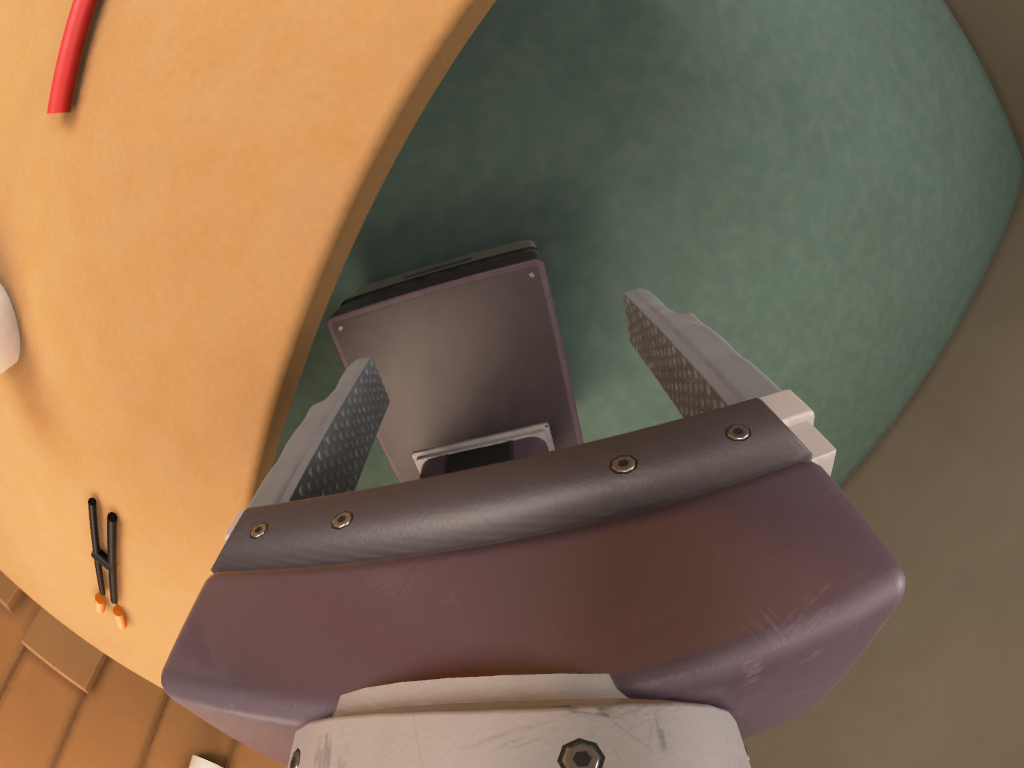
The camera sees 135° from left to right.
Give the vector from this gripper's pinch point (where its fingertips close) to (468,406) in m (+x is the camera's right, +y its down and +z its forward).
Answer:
(-0.075, 0.056, 0.610)

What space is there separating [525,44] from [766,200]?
0.648 metres

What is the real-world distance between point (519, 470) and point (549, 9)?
38.41 inches

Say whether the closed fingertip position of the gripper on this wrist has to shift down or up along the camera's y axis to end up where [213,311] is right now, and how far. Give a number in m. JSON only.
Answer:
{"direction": "up", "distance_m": 0.026}

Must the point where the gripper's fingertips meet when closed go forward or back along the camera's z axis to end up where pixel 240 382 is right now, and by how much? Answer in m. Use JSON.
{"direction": "forward", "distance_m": 0.041}

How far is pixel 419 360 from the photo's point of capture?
2.459 ft

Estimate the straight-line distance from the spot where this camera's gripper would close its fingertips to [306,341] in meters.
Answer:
0.136

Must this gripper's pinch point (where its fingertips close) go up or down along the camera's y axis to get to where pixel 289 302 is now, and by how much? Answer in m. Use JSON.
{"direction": "up", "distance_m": 0.028}

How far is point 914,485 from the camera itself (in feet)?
3.297

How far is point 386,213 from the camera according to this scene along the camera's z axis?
85.1 centimetres

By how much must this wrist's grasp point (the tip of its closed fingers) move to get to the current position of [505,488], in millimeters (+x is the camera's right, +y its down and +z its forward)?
(4, 32, -115)

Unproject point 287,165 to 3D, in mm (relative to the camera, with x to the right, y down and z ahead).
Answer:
(-109, -106, 173)

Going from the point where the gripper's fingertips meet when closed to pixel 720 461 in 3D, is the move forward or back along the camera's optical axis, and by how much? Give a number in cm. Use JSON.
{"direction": "back", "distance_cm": 12.3}

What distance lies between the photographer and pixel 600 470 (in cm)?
6.8

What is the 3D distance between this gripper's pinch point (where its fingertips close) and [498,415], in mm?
626

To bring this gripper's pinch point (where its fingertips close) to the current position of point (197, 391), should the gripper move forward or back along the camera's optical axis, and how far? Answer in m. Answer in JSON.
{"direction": "forward", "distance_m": 0.042}

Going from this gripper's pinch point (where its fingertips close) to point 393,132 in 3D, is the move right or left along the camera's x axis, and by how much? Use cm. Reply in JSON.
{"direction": "left", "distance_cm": 5.2}

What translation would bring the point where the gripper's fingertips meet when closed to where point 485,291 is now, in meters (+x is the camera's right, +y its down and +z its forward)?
(-0.038, -0.135, 0.512)

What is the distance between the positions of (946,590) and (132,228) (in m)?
1.785

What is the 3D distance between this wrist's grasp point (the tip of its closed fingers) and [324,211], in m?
0.110
